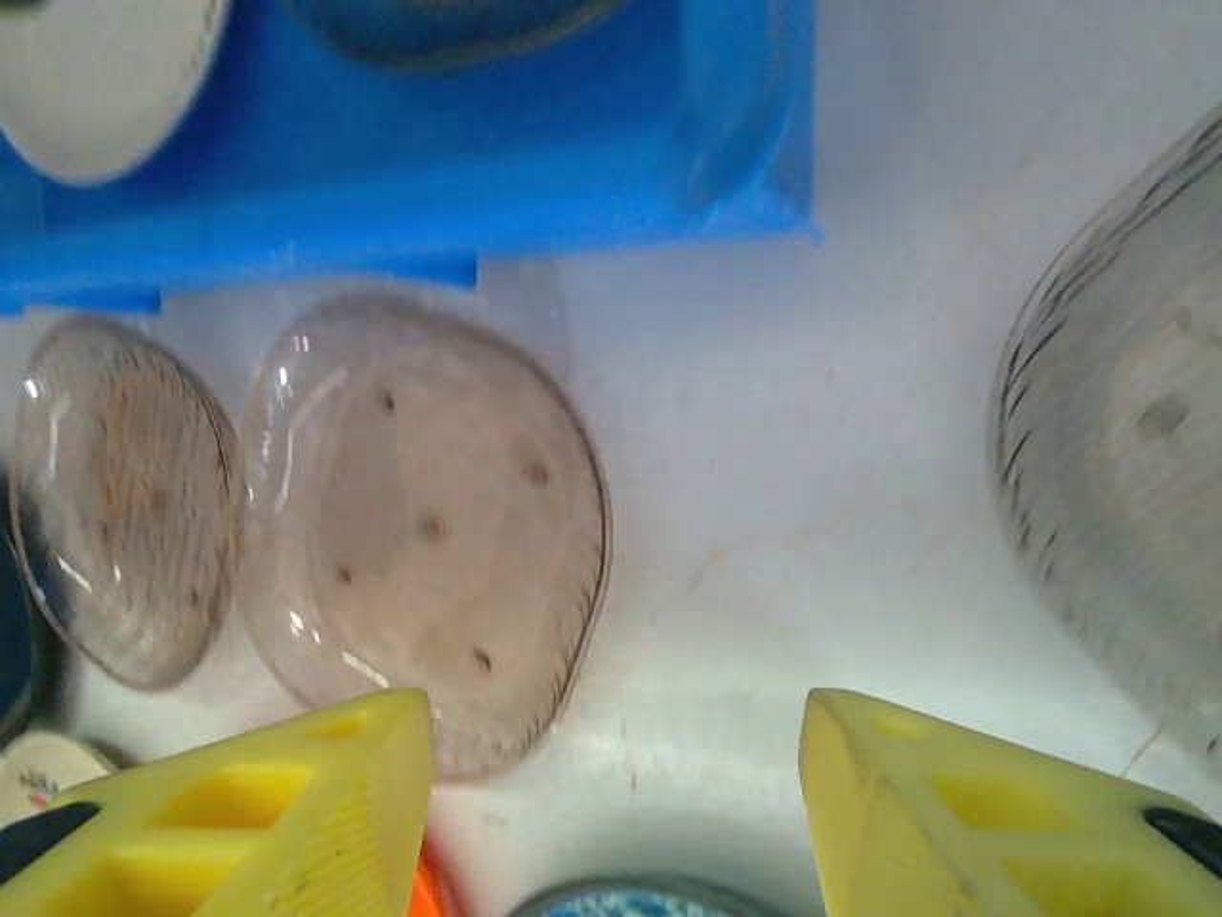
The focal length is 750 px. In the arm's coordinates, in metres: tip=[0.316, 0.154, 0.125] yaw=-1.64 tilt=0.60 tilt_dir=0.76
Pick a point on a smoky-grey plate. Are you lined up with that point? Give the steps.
Smoky-grey plate: at (1125, 516)
Where the gripper would land, going straight down: (808, 563)
Offset right in the picture: about 0.067 m
Offset up in the picture: about 0.018 m
Picture right, in the arm's axes = (cos(yaw), sin(yaw)) = (cos(-1.64), sin(-1.64)) = (-0.069, -0.998)
Picture up, in the arm's axes = (-sin(yaw), cos(yaw)) = (0.998, -0.069)
Move = offset right * picture right + offset up * picture up = 0.067 * (-0.069, -0.998) + 0.018 * (0.998, -0.069) = (0.013, -0.068) m
Goal = tip + move = (0.316, 0.154) + (0.013, -0.068) = (0.329, 0.086) m
Distance to move = sqrt(0.013^2 + (-0.068)^2) = 0.069 m
Lined up (within 0.02 m)? 0.069 >= 0.02, so no
